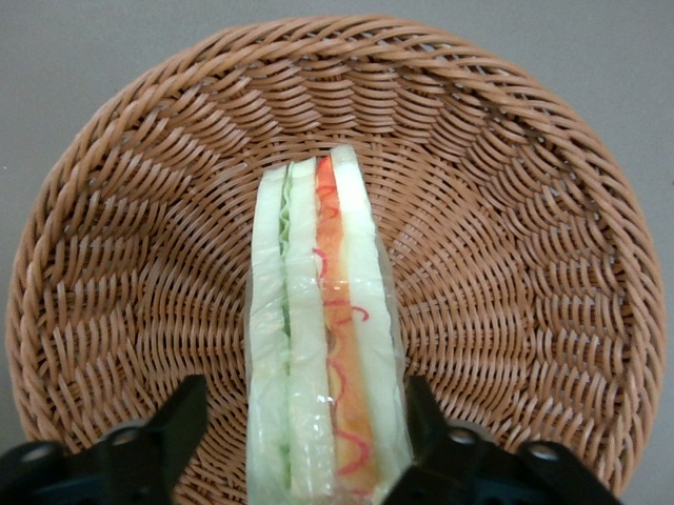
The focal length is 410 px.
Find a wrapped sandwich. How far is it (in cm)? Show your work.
Location: (321, 347)
Opposite edges: (246, 325), (397, 324)
Apparent span = sqrt((397 - 246)**2 + (325 - 324)**2) = 151 px
Physical span ~ 5.2 cm
Depth = focal length * physical span / apparent span = 410 * 5.2 / 151 = 14.1 cm
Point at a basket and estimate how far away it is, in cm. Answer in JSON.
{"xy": [504, 210], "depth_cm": 20.9}
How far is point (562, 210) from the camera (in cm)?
18.6
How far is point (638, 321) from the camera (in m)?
0.175
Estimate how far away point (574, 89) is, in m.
0.219
